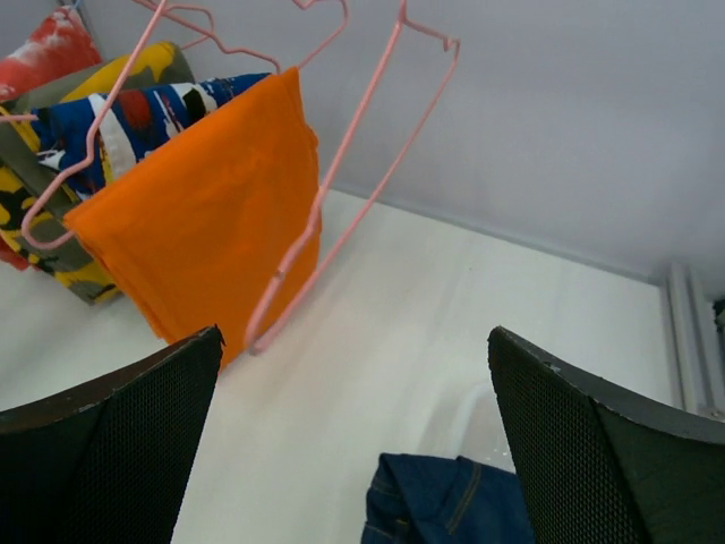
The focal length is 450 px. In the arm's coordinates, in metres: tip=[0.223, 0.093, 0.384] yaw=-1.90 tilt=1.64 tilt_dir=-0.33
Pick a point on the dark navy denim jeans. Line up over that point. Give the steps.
Dark navy denim jeans: pixel (424, 499)
Going straight down, the gripper lands: below the image
Gap right in the image: about 0.059 m
Gap up in the image: about 0.020 m
Image right, in the arm's axes = (cos(yaw), sin(yaw)) = (cos(-1.90), sin(-1.90)) = (-0.323, -0.946)
Image up, in the arm's axes = (-sin(yaw), cos(yaw)) = (0.946, -0.323)
Move = gap right * image right + gap up * image up = 0.059 * (-0.323, -0.946) + 0.020 * (0.946, -0.323) = (0.000, -0.062) m
Target = tip + move = (0.223, 0.093) + (0.000, -0.062) = (0.223, 0.031) m
Length of the move = sqrt(0.000^2 + (-0.062)^2) = 0.062 m
Lined up before moving (within 0.02 m)? 0.062 >= 0.02, so no
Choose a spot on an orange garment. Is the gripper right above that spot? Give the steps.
Orange garment: pixel (193, 231)
Going straight down, the gripper lands: below the image
Gap right in the image: about -0.147 m
Gap up in the image: about 0.225 m
Image right, in the arm's axes = (cos(yaw), sin(yaw)) = (cos(-1.90), sin(-1.90)) = (-0.323, -0.946)
Image up, in the arm's axes = (-sin(yaw), cos(yaw)) = (0.946, -0.323)
Move = gap right * image right + gap up * image up = -0.147 * (-0.323, -0.946) + 0.225 * (0.946, -0.323) = (0.260, 0.066) m
Target = tip + move = (0.223, 0.093) + (0.260, 0.066) = (0.483, 0.159) m
Length of the move = sqrt(0.260^2 + 0.066^2) = 0.268 m
Lined up (within 0.02 m)? 0.268 >= 0.02, so no
